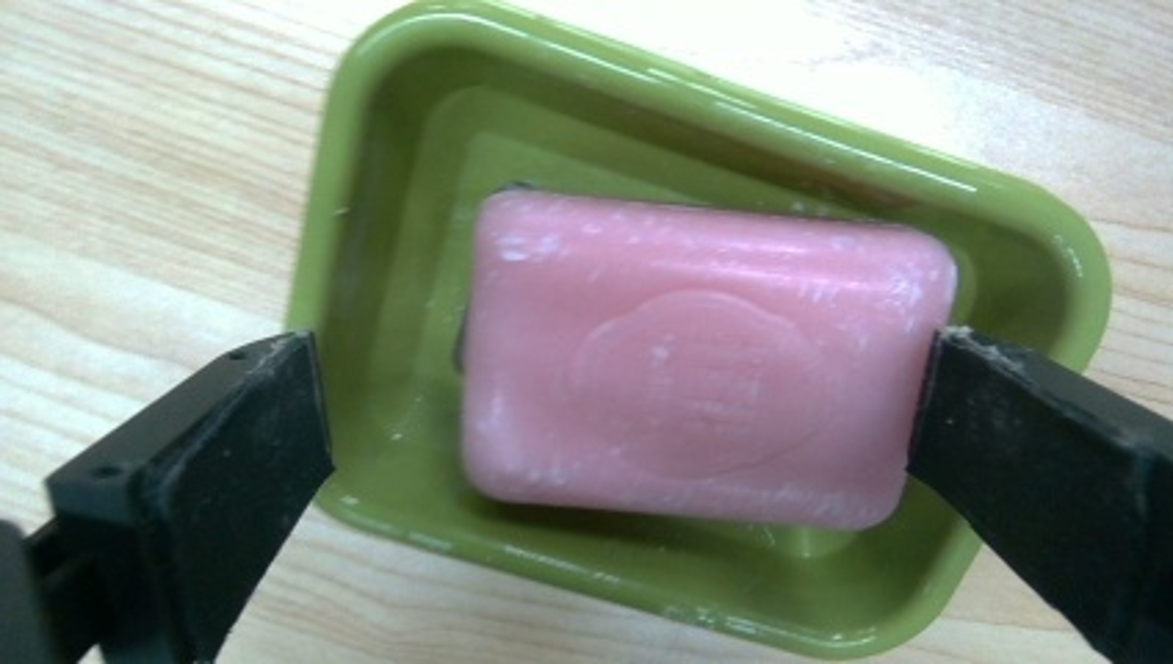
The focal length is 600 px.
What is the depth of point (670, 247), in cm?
8.0
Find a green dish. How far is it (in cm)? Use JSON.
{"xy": [485, 98], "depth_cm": 10.5}
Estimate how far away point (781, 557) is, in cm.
12.7
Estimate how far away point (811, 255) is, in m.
0.080
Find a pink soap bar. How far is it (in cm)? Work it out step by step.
Position in the image: (698, 338)
Endpoints: (691, 512), (719, 212)
Size in pixels = √((719 - 691)² + (512 - 212)²) = 301 px
Actual size ≈ 4.0 cm
Distance = focal length · actual size / size in pixels = 600 · 4.0 / 301 = 8.0 cm
